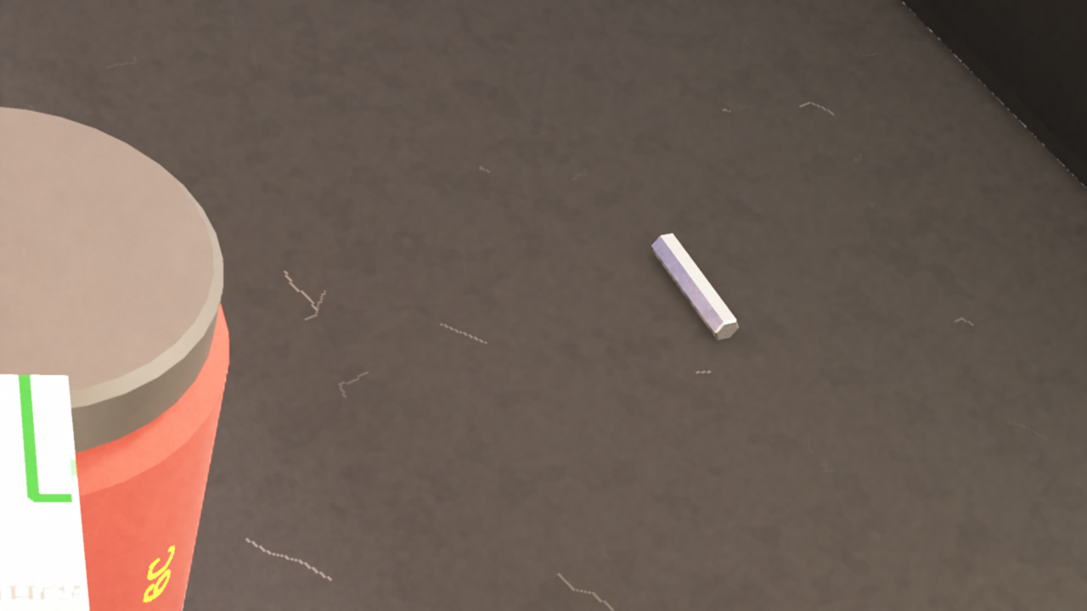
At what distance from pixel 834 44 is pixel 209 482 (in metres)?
0.256

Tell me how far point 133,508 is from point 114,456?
0.042 feet

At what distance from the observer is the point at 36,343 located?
0.441 metres

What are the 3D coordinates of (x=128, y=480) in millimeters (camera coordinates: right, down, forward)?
(-70, 30, 451)

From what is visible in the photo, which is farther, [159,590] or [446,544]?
[446,544]

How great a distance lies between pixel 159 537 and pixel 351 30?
10.11 inches

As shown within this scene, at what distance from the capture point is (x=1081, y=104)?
2.295 feet

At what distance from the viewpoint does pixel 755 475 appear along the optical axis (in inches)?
24.01

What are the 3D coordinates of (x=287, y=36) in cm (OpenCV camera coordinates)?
(-6.7, -7.0, 69.4)

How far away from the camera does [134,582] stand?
1.553ft

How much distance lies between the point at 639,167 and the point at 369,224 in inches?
3.11

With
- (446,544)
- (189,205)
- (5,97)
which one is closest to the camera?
(189,205)

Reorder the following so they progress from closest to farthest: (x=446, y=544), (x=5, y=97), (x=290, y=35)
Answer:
1. (x=446, y=544)
2. (x=5, y=97)
3. (x=290, y=35)

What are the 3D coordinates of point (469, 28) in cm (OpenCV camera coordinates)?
(-2.0, -7.4, 71.3)

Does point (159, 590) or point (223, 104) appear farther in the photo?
point (223, 104)

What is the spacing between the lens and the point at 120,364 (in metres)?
0.441

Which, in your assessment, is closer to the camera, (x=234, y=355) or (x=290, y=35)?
(x=234, y=355)

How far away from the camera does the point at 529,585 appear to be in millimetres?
570

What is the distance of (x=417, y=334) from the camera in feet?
2.035

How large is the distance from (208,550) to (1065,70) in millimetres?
275

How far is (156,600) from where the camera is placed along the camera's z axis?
1.595ft

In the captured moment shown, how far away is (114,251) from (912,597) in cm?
21.7

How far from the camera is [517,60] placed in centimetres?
70.7
